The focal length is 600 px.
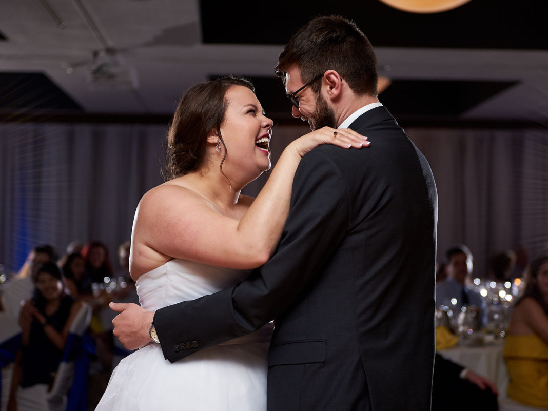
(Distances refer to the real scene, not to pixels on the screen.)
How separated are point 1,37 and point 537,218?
29.9 ft

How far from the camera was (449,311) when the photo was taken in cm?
444

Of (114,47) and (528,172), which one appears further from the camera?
(528,172)

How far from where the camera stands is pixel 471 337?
4466 mm

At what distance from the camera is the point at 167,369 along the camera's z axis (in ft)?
5.47

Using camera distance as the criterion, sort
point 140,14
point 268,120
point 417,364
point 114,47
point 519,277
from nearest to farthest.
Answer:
point 417,364, point 268,120, point 140,14, point 114,47, point 519,277

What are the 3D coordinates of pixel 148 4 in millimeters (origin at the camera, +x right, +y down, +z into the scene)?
(-1109, -1771, 5262)

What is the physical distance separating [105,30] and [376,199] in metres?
5.18

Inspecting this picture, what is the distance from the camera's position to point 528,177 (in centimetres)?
1088

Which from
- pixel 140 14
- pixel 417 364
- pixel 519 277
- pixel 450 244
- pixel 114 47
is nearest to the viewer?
pixel 417 364

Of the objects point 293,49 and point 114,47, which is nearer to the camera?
point 293,49

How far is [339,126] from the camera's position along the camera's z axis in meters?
1.65

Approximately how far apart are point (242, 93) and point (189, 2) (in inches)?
144

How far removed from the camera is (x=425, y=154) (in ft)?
34.6

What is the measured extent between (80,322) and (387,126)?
330 cm

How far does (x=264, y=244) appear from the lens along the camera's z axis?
1.47 metres

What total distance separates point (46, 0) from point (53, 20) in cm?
53

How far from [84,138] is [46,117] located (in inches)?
27.2

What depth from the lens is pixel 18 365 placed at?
424 centimetres

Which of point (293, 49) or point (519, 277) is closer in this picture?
point (293, 49)

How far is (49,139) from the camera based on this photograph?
34.0ft

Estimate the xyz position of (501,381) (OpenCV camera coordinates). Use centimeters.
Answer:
(166, 128, 433)

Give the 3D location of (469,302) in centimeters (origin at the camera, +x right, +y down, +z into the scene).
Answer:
(184, 92, 562)
